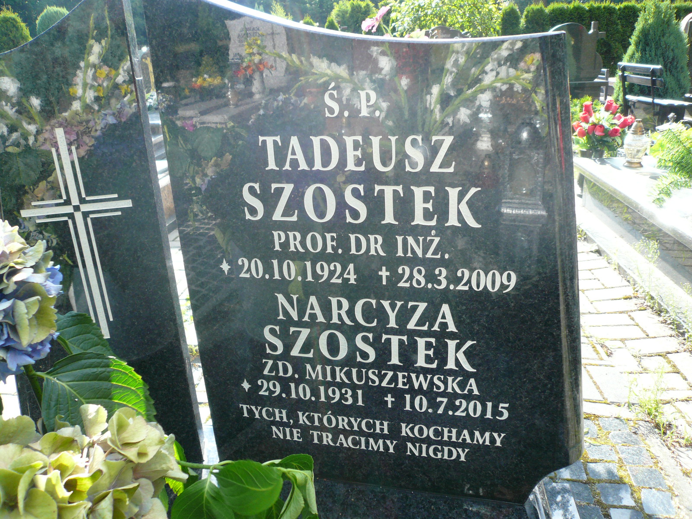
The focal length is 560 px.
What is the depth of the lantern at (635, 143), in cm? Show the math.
Opposite edges: (641, 121), (624, 165)
Actual size ≈ 26.1 cm
Size in pixels = √((641 − 624)² + (165 − 121)²) = 47 px
Depth = focal length × actual size ÷ size in pixels = 560 × 26.1 ÷ 47 = 311.0 cm
